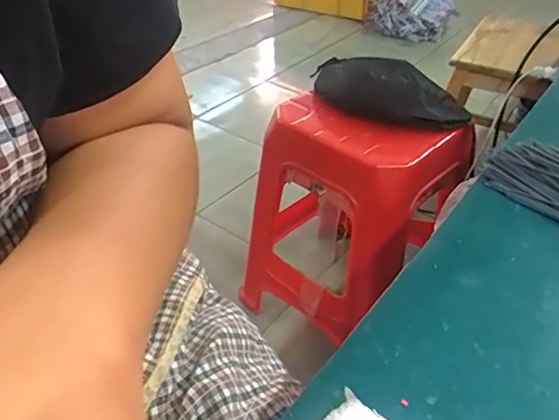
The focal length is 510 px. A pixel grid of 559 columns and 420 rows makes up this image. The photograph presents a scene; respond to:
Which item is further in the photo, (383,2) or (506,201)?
(383,2)

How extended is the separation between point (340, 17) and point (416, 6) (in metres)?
0.449

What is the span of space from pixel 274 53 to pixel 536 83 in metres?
1.822

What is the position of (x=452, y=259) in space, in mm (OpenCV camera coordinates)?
(96, 27, 284)

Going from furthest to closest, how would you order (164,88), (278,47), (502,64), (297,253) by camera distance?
1. (278,47)
2. (297,253)
3. (502,64)
4. (164,88)

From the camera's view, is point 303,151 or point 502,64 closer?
point 303,151

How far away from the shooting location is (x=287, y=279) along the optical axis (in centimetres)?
102.5

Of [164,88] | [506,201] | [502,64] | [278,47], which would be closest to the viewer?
[164,88]

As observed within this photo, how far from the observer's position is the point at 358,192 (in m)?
0.816

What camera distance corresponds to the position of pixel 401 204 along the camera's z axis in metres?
0.766

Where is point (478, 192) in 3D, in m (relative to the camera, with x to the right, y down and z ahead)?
(0.130, -0.011, 0.337)

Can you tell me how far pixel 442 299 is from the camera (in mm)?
260

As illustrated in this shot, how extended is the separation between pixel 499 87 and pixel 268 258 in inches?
25.77

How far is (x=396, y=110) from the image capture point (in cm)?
85.6

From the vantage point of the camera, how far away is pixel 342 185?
837 millimetres

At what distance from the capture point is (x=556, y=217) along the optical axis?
1.031 feet

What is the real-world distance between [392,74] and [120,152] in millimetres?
704

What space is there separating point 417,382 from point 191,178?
0.512 feet

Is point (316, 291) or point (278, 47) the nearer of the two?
point (316, 291)

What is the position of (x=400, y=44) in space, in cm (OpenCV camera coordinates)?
(55.8, -76.1, 236.9)

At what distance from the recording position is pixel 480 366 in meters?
0.230

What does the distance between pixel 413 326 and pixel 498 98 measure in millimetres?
1660

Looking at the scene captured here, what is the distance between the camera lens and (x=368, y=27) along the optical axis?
2464 mm
